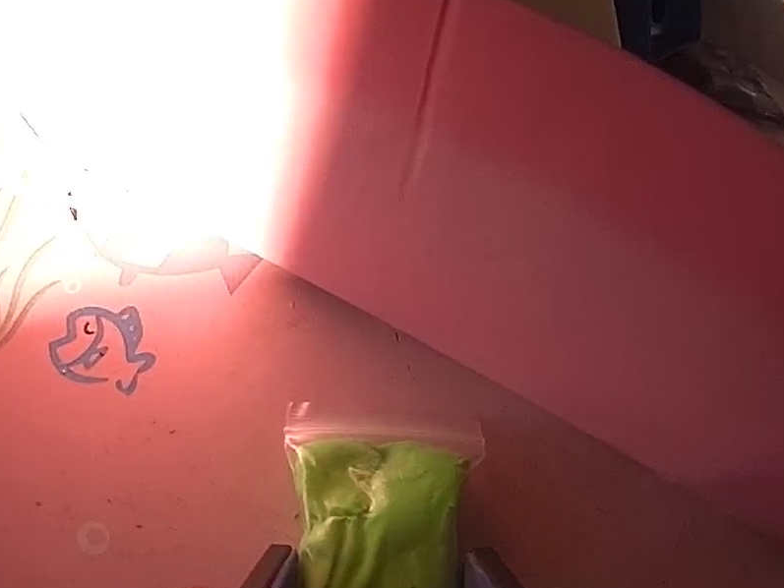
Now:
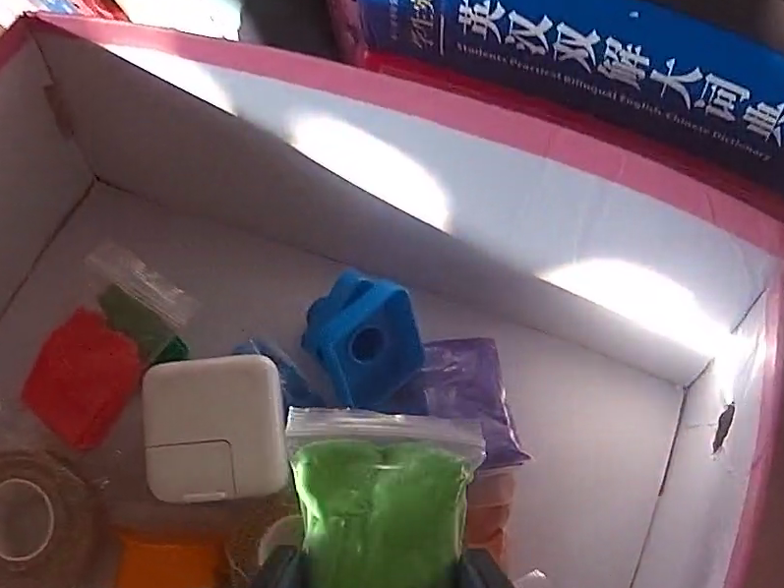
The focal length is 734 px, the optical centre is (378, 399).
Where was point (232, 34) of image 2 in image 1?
out of view
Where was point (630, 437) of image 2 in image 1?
out of view
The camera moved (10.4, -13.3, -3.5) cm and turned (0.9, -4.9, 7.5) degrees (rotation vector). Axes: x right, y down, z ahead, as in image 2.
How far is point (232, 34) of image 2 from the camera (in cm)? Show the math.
Match in image 1: out of view, so can't triangulate
Estimated depth: about 28.6 cm
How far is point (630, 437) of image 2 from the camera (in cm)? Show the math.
Match in image 1: out of view, so can't triangulate
Estimated depth: about 26.8 cm
